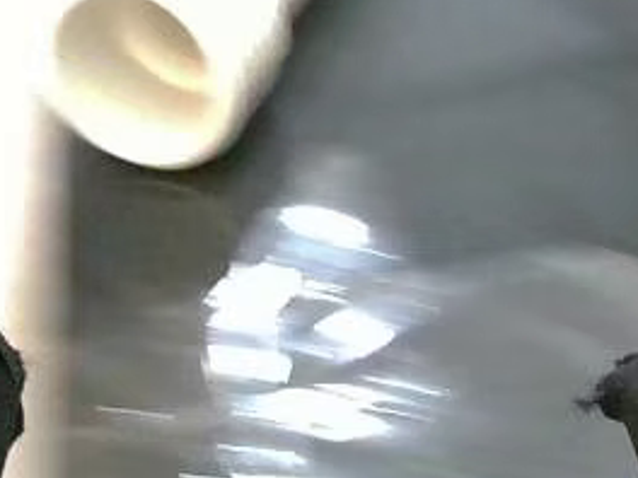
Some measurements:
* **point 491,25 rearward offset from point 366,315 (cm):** 9.2
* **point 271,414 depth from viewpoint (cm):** 20.3
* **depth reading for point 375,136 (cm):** 27.3
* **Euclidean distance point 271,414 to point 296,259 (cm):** 4.7
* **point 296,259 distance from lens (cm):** 23.8
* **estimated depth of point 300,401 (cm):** 20.4
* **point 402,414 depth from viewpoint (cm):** 20.0
